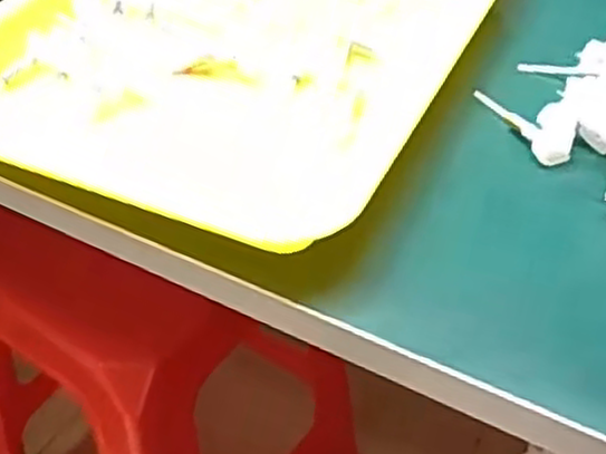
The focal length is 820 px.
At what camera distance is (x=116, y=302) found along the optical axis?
0.650 m

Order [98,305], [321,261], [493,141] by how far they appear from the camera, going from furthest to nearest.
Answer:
[98,305] > [493,141] > [321,261]

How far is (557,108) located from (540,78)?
48mm

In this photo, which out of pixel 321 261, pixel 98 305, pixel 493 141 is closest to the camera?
pixel 321 261

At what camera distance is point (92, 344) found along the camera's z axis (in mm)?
664

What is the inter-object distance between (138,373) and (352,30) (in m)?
0.328

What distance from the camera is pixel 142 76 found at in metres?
0.460

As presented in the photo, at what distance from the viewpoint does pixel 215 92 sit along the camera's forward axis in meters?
0.454

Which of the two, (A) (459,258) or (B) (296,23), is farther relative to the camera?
(B) (296,23)

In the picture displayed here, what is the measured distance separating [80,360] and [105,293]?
0.221 ft

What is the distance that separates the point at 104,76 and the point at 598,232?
0.270 metres

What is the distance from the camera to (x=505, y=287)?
0.352 m

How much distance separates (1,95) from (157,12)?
0.383 ft

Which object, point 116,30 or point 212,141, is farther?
point 116,30

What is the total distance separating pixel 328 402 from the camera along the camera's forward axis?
3.096 ft

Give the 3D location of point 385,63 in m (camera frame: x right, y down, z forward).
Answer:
(0.045, -0.091, 0.456)

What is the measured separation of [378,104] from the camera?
1.408 feet

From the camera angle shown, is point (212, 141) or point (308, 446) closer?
point (212, 141)

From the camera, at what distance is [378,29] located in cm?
48.2

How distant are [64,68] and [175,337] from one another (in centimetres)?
25.7

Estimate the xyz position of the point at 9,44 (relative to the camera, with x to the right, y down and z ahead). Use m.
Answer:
(-0.169, -0.105, 0.457)

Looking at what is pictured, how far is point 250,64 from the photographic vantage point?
1.505 ft

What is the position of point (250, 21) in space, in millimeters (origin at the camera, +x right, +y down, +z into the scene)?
(-33, -128, 507)
